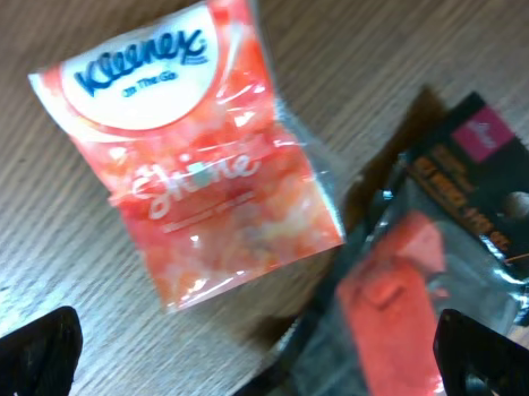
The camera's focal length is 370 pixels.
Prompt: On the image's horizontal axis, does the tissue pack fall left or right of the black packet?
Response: left

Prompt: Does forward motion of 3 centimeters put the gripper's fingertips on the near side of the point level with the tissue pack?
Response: no

